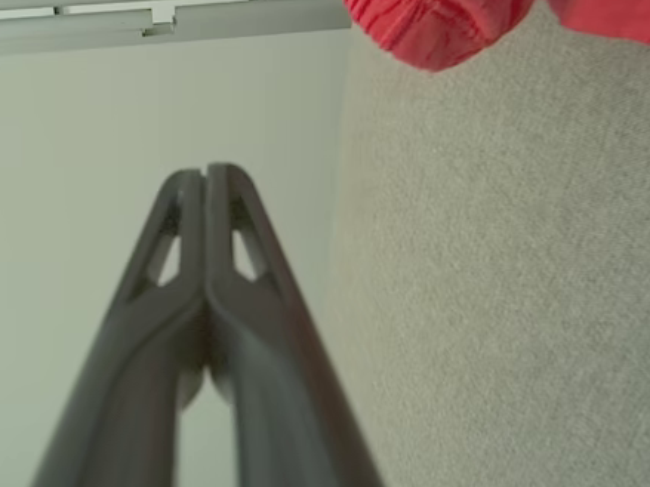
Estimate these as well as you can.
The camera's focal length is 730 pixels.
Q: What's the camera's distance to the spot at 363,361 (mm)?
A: 467
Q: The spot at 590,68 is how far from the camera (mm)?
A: 217
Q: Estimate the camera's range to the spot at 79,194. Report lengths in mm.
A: 881
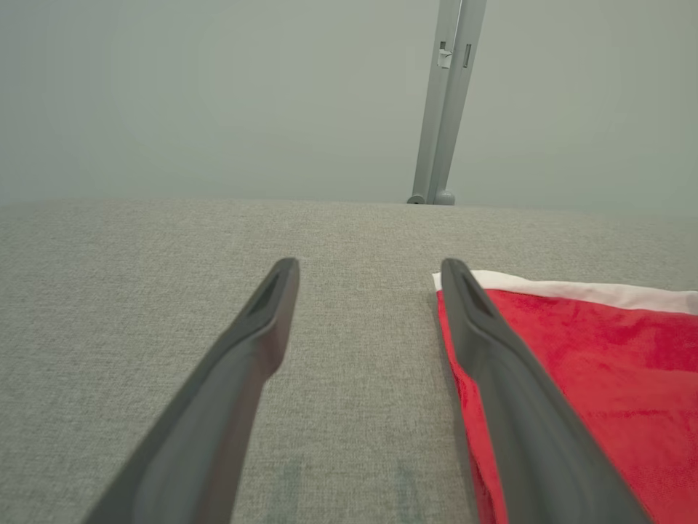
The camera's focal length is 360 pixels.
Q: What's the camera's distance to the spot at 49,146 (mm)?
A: 625
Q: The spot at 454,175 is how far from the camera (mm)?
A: 676
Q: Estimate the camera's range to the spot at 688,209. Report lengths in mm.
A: 715
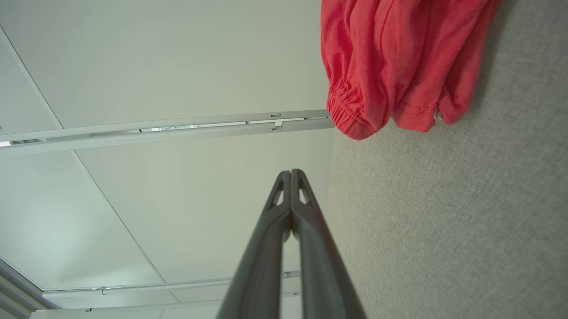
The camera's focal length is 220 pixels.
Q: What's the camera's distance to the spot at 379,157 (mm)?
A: 256
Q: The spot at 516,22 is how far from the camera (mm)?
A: 105
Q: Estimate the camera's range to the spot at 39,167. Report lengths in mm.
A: 796
